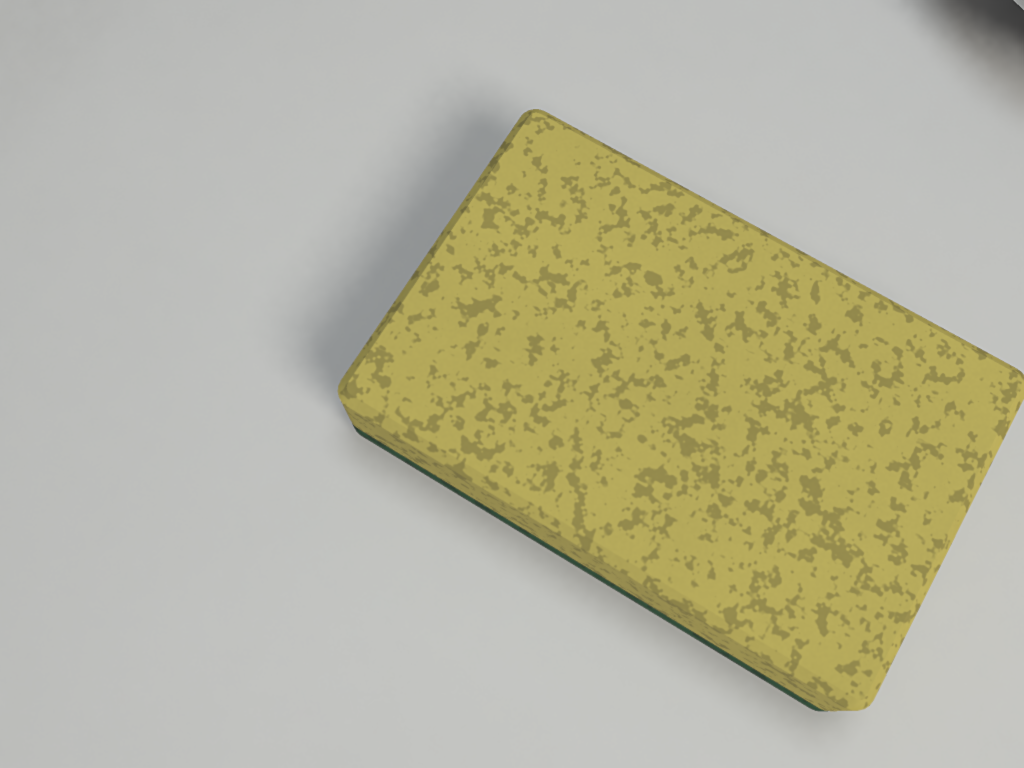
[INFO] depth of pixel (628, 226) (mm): 226
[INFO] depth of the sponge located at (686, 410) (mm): 216
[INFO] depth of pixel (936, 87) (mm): 267
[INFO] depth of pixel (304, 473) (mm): 239
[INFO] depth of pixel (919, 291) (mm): 252
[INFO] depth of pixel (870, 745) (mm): 225
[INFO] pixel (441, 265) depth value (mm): 224
